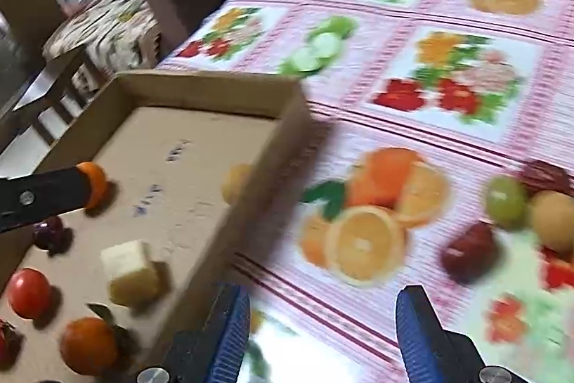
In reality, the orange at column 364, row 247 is 4.2cm wide.
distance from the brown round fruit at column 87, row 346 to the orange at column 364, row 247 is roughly 15.6cm
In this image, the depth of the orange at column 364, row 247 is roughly 22.4cm.
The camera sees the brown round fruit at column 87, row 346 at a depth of 19.1cm.
